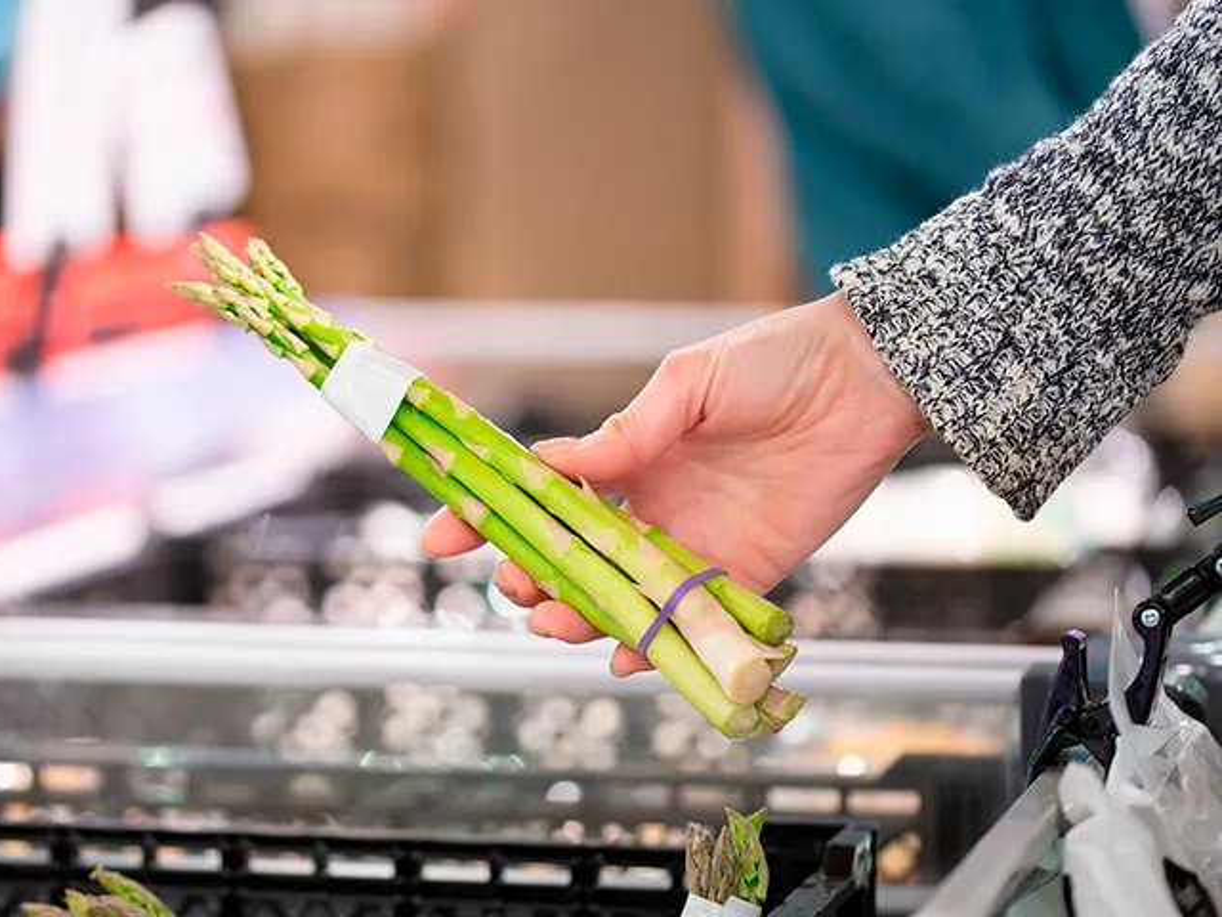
The surface at column 58, row 94: how much farther than the bunch of asparagus at column 537, row 516? I need it in millimetres. A rough figure will do. Say it as you would aloud.
=> one thousand fifty millimetres
Depth reading at the green asparagus spear at column 476, row 472? I need it in millimetres. A rough figure will do. Say it as you would aloud.
=> nine hundred nineteen millimetres
Looking at this photo, would you say the surface at column 29, row 214 is nearer to the camera than the surface at column 1190, row 270?
=> nope
i need the depth for the surface at column 1081, row 159
I need it in millimetres. A rough figure will do. Say it as you would aloud.
=> nine hundred forty millimetres
